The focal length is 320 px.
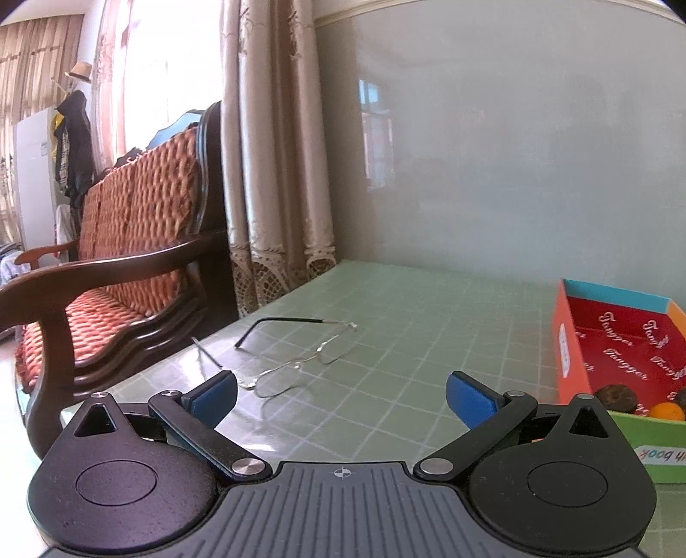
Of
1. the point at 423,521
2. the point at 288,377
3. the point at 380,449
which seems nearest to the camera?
the point at 423,521

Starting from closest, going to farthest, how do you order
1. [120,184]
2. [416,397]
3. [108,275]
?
[416,397] < [108,275] < [120,184]

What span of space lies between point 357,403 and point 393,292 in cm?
23.5

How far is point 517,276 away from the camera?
0.487 meters

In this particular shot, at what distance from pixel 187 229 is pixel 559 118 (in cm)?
77.5

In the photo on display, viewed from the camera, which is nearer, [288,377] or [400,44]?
[288,377]

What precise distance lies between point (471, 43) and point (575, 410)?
57.2cm

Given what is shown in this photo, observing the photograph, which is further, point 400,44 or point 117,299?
point 117,299

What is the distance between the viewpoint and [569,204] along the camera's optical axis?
39.8cm

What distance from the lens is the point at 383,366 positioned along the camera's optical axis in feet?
0.934

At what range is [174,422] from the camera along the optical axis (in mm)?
74

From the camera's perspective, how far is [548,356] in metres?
0.269

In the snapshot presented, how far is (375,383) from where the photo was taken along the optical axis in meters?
0.261

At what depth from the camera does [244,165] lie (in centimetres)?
53.0

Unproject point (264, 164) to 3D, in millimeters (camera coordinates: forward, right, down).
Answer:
(534, -141, -239)

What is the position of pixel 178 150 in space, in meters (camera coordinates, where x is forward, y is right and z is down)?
(0.676, -0.415, -0.370)

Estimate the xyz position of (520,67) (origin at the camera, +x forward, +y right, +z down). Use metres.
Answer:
(0.357, 0.286, -0.368)

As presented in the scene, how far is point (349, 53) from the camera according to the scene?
0.503 meters

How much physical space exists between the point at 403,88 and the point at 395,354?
0.469 metres

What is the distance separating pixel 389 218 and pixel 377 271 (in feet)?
0.388

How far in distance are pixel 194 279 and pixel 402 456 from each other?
2.028 ft

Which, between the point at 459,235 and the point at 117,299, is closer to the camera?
the point at 459,235

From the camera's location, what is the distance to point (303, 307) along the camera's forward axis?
41.9 centimetres
